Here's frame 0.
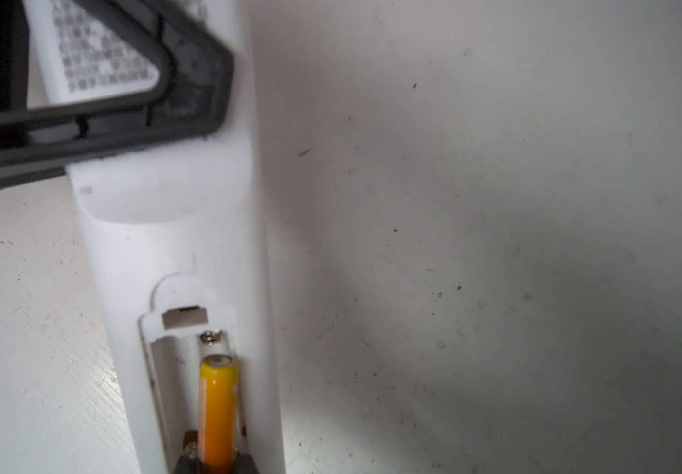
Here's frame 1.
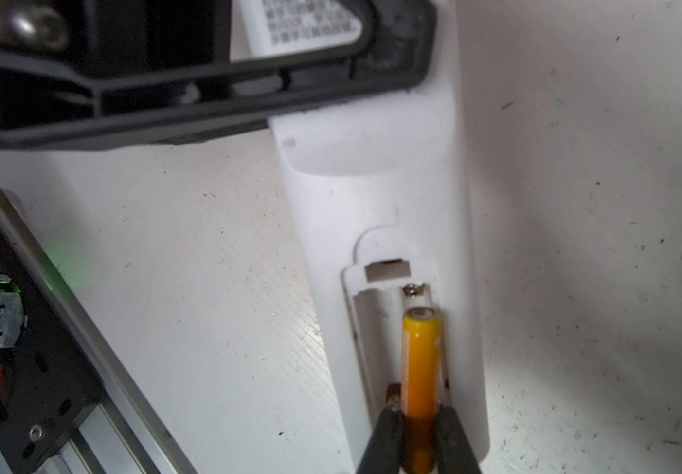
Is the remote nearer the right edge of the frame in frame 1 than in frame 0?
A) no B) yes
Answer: B
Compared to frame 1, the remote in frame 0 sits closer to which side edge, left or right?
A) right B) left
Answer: B
